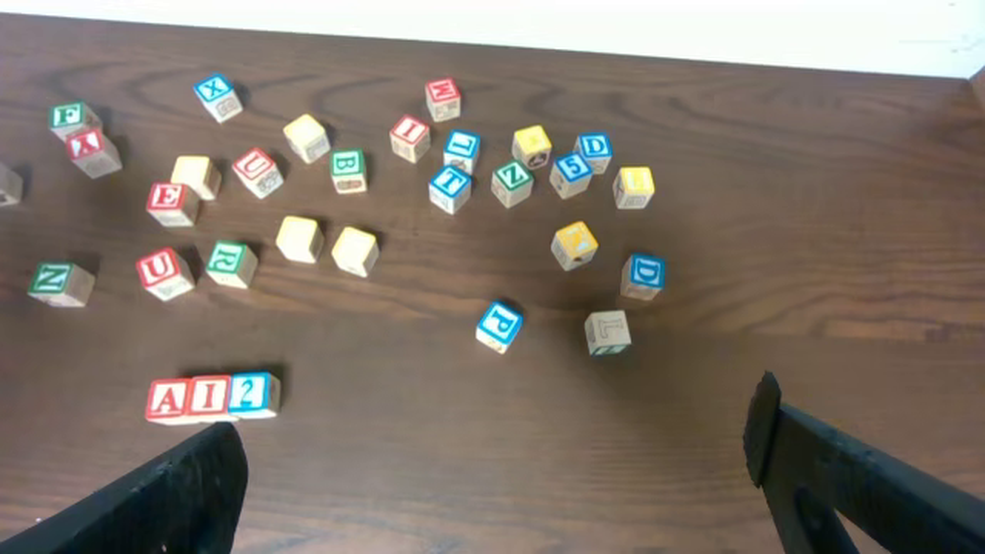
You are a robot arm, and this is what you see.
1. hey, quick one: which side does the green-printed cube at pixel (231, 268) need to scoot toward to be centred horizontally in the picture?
Right
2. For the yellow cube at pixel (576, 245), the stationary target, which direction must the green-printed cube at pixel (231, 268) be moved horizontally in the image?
Right
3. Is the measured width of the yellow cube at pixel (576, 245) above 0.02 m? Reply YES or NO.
YES
